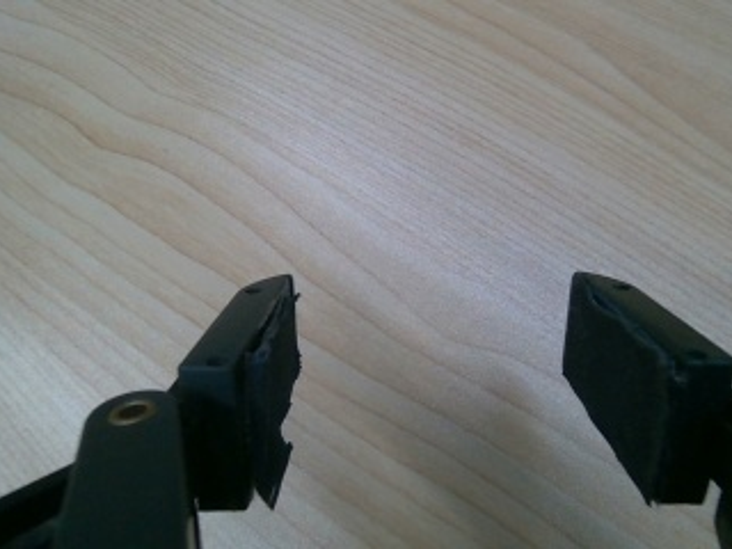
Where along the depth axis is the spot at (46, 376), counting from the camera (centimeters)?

Roughly 14.0 cm.

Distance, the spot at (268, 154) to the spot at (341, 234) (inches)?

Straight line: 1.5 in.

